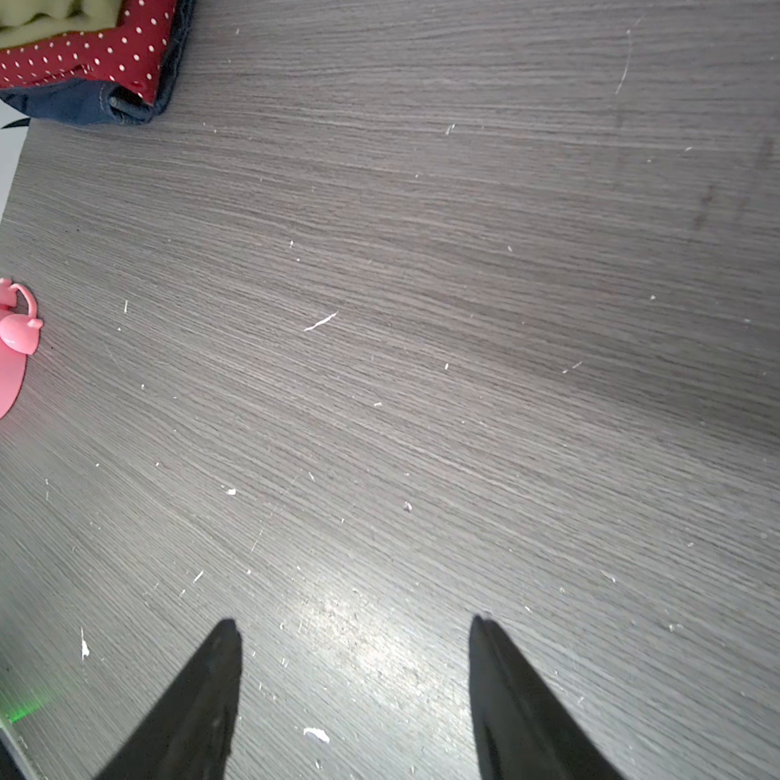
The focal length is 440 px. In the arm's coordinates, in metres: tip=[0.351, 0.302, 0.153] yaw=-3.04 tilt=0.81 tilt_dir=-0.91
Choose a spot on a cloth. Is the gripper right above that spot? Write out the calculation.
Cloth: pixel (2, 16)
Spot straight below the gripper: (492, 550)
Offset right in the picture ~ -0.269 m
Offset up in the picture ~ 0.310 m
Picture right, in the arm's axes = (cos(yaw), sin(yaw)) = (cos(-3.04), sin(-3.04)) = (-0.995, -0.101)
Picture up, in the arm's axes = (-sin(yaw), cos(yaw)) = (0.101, -0.995)
Move = offset right * picture right + offset up * picture up = -0.269 * (-0.995, -0.101) + 0.310 * (0.101, -0.995) = (0.299, -0.281) m
New position = tip + move = (0.351, 0.302) + (0.299, -0.281) = (0.650, 0.021) m
Distance to move = sqrt(0.299**2 + (-0.281)**2) = 0.410 m
Lined up (within 0.02 m)? 0.410 >= 0.02, so no
